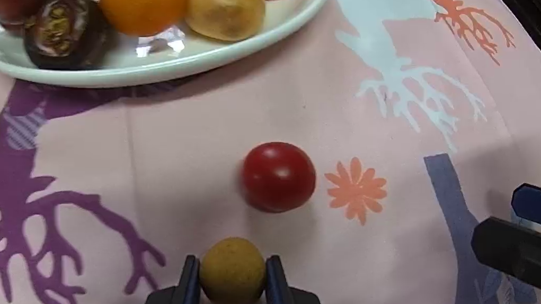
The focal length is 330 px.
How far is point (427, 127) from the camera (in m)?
0.173
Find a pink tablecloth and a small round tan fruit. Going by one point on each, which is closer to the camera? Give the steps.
Pink tablecloth: pixel (177, 121), depth ≈ 15.7 cm
Small round tan fruit: pixel (232, 273), depth ≈ 10.9 cm
Comparison: 10.9 < 15.7
Closer to the camera: small round tan fruit
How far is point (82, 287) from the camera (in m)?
0.126
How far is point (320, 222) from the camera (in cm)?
14.7
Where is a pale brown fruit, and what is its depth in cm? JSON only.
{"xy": [225, 6], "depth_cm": 14.8}
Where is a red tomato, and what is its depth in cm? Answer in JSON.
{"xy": [278, 177], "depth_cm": 13.1}
